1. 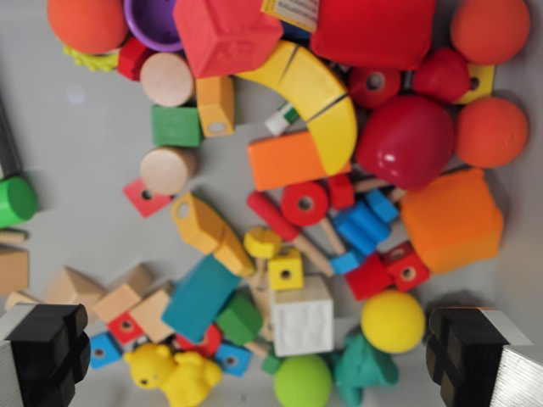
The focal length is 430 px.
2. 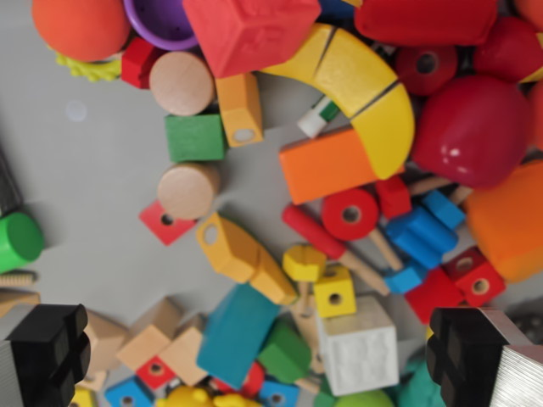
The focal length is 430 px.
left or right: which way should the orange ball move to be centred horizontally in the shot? Right.
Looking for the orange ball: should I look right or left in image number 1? Right.
